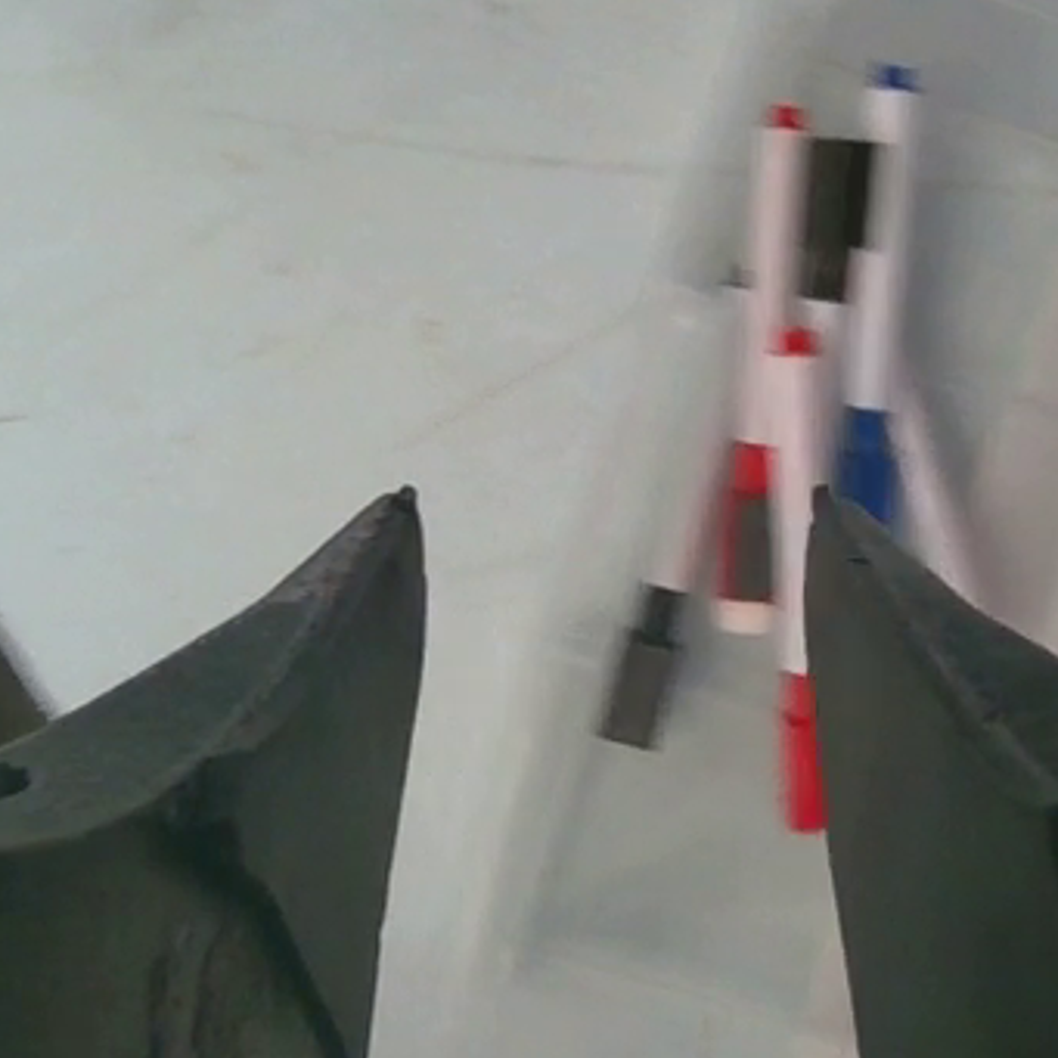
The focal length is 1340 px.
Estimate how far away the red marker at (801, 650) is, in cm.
30.1
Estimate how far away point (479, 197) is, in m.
0.30
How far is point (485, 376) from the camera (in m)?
0.30
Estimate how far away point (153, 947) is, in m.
0.06
